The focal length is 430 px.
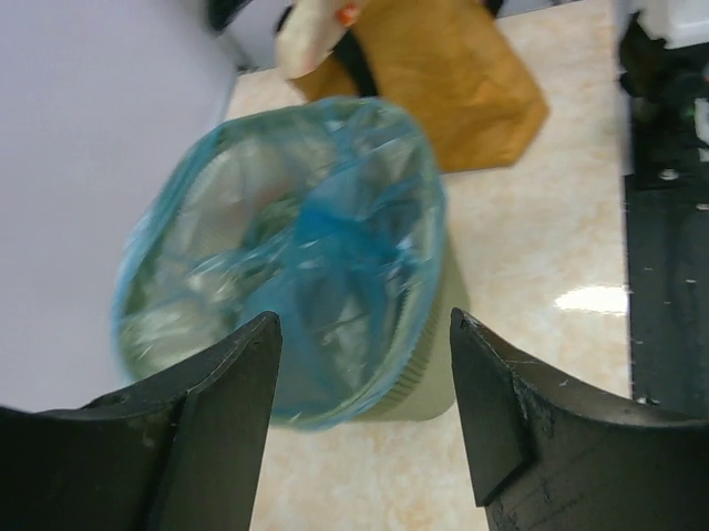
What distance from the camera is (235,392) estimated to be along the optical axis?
0.099 meters

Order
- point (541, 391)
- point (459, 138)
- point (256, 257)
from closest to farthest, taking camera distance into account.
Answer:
point (541, 391), point (256, 257), point (459, 138)

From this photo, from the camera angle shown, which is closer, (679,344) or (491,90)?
(679,344)

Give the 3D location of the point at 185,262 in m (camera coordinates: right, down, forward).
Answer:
(-0.154, -0.003, 0.381)

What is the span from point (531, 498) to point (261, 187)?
37.3 cm

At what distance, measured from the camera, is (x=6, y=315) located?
0.577m

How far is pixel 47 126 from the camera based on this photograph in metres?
0.621

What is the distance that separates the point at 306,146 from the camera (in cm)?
37.0

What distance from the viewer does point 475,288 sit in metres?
0.551

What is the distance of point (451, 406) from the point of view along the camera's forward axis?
50.7cm

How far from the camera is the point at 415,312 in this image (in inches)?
10.02

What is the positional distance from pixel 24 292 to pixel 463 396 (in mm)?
685

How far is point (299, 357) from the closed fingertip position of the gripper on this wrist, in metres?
0.139

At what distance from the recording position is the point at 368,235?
0.290 metres

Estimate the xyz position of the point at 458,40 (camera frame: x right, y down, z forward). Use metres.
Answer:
(0.111, -0.257, 0.489)

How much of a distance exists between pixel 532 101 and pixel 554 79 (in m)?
0.089

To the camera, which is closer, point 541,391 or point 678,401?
point 541,391

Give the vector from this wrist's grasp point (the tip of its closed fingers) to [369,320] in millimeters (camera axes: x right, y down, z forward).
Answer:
(5, 14, 117)

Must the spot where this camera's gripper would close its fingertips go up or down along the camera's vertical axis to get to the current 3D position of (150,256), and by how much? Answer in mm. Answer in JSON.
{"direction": "up", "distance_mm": 27}

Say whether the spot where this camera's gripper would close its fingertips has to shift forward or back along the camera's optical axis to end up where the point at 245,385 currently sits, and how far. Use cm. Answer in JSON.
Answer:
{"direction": "back", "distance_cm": 4.3}

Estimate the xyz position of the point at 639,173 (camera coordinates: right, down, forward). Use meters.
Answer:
(0.338, -0.113, 0.517)

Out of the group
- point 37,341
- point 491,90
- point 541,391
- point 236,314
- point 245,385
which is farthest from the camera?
point 37,341

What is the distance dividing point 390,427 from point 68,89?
26.69 inches

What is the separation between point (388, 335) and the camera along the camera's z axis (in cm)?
25.6

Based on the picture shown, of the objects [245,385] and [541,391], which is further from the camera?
[245,385]

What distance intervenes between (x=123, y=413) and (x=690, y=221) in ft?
1.912

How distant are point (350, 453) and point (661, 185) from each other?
49.1 cm
